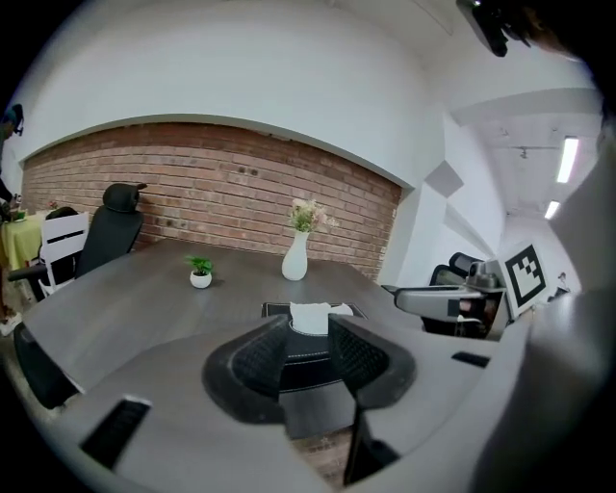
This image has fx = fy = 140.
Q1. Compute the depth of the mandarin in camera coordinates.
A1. Not in this picture

